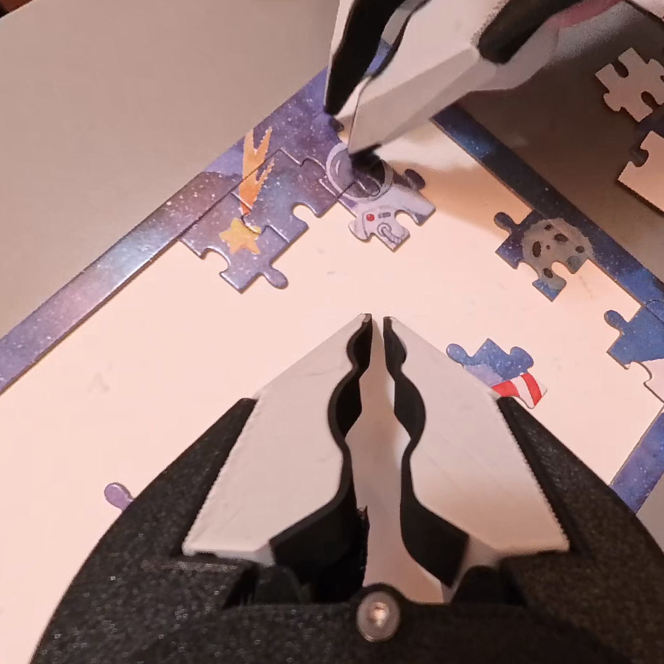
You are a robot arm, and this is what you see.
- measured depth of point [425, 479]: 71 mm
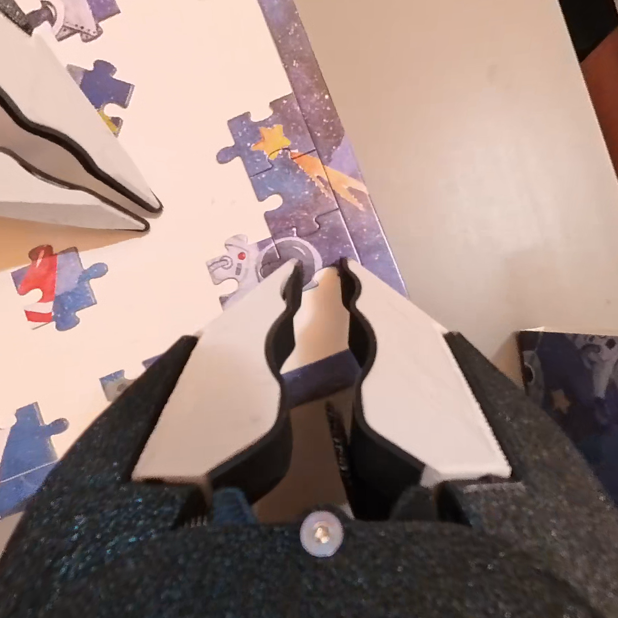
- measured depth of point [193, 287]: 163 mm
